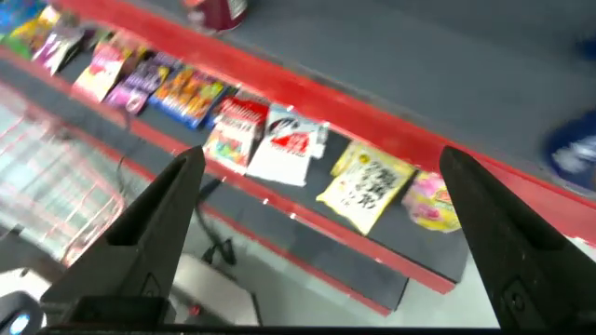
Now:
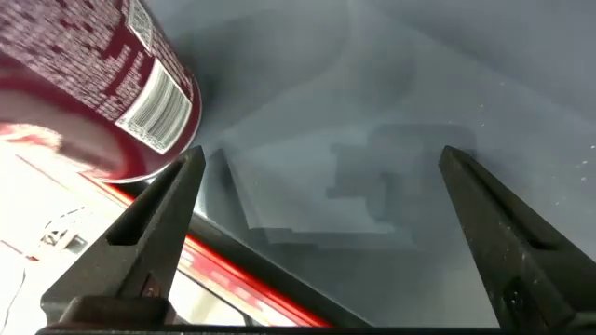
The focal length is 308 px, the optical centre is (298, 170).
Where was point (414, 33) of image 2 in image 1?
out of view
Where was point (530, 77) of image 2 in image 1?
out of view
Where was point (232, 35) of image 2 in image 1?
out of view
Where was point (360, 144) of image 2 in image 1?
[308, 15]
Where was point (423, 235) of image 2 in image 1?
[334, 39]
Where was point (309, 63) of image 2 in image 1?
out of view
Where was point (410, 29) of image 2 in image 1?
out of view
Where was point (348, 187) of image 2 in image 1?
[303, 27]
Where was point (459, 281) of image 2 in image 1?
[349, 51]
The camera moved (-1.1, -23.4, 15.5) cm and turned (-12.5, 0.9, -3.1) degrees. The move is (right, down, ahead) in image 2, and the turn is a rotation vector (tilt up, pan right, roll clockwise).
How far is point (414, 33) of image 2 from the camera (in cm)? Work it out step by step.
Match in image 1: out of view, so can't triangulate
Depth ≈ 15.9 cm
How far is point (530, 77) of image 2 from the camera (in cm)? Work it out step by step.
Match in image 1: out of view, so can't triangulate
Depth ≈ 15.5 cm
